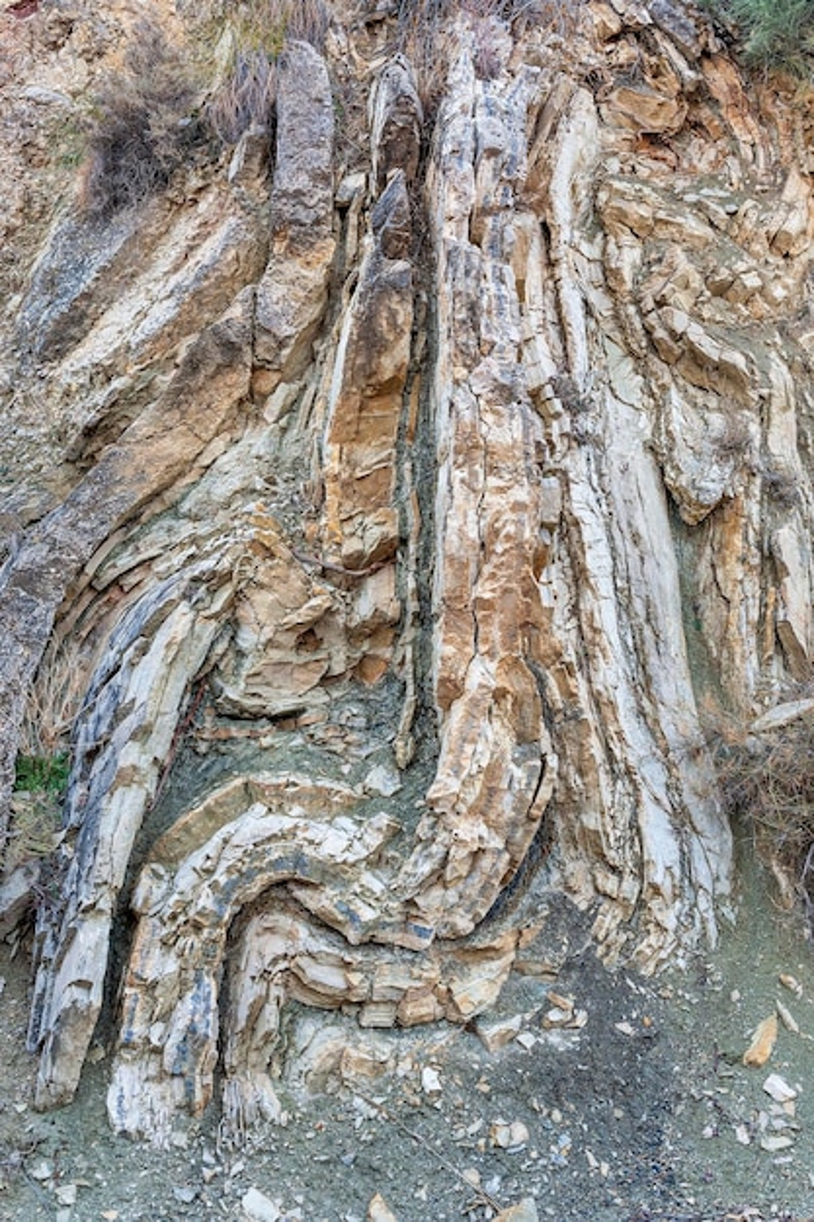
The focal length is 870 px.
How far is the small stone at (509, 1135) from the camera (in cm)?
416.4
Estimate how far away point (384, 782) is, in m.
4.953
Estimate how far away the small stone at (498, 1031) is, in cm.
446.1
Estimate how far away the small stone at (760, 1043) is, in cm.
449.6
